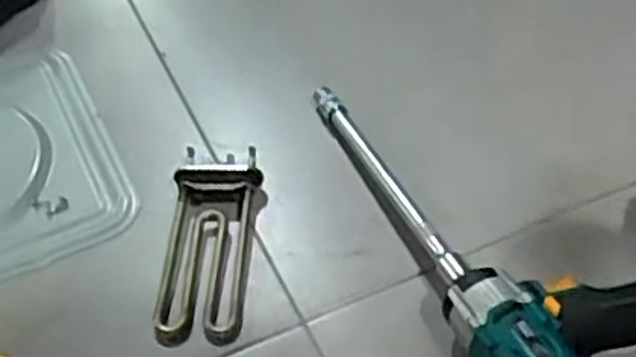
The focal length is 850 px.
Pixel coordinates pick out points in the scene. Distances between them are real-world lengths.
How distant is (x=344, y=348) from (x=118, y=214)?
0.781ft

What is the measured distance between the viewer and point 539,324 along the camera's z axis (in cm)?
57.2

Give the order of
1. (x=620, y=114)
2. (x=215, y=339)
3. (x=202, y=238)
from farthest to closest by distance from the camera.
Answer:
(x=620, y=114) > (x=202, y=238) > (x=215, y=339)

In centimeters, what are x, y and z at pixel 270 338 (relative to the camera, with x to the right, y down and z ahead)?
(-3.6, 12.0, 64.2)

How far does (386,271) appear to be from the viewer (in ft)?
2.246

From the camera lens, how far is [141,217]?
73.3 cm

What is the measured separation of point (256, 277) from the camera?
0.680 m

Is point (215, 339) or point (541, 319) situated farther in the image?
point (215, 339)

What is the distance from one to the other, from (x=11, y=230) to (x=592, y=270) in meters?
0.487

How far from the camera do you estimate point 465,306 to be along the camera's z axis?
1.941 ft

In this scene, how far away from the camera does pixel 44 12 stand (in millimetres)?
914

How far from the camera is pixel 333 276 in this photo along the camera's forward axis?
687 mm

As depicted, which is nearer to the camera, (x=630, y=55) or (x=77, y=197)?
(x=77, y=197)

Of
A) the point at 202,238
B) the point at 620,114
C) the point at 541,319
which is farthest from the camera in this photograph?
the point at 620,114

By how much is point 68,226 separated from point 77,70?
0.217 meters

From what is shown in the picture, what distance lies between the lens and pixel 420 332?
64.1 centimetres

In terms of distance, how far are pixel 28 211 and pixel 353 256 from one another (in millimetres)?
286

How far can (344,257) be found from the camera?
0.698 metres

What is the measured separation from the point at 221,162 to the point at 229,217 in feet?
0.187

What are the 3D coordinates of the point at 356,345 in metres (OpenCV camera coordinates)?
(0.029, 0.125, 0.636)

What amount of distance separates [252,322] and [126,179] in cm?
19.8

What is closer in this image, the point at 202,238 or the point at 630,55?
the point at 202,238

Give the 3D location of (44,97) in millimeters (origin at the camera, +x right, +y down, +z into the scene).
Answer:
(-269, -80, 844)
